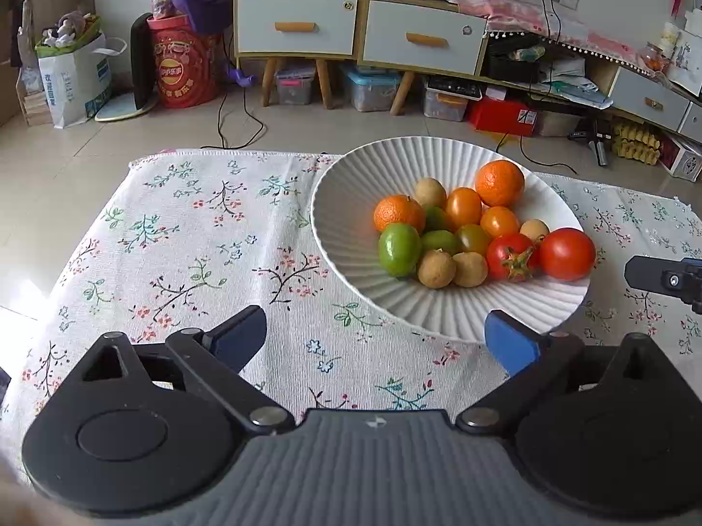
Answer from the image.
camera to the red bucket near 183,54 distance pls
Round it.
0.96 meters.

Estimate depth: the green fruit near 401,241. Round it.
0.22 meters.

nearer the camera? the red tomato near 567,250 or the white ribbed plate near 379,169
The red tomato.

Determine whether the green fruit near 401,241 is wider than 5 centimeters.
No.

